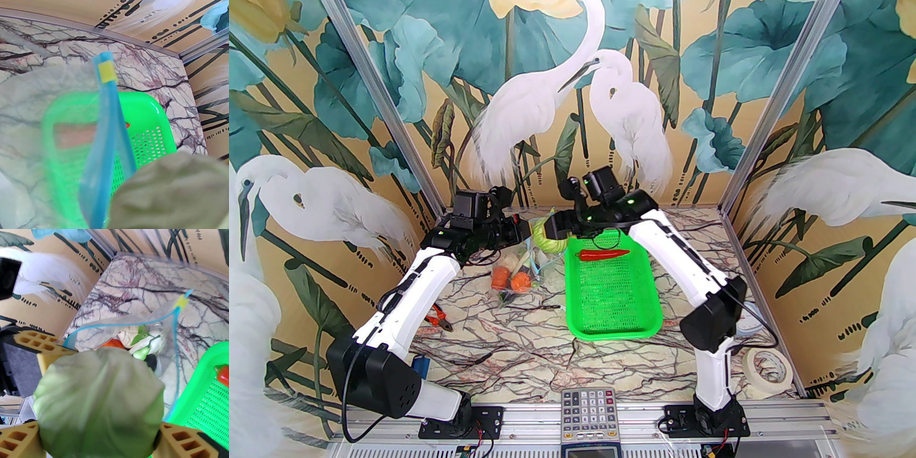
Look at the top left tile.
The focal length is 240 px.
From the spot at (120,219), how far is the spot at (9,32)? Give it in millimetres. Say it as you would aloud.
Four hundred fourteen millimetres.

Along the viewing direction, how far away is the spot at (120,219)? Give it in millimetres. Say it as you would aloud.
Ninety-two millimetres.

The spot at (123,220) or the spot at (161,142): which one is nearer the camera?
The spot at (123,220).

Is the spot at (9,32) more in the foreground than the spot at (152,73)? Return a boolean.
True

depth of the spot at (150,103)
Give it in millimetres. Say it as you would aloud.
Four hundred forty-seven millimetres.

In this picture, how far from the camera is the spot at (164,69)? Give it in millimetres. Say it as you would aloud.
Seven hundred fifteen millimetres.

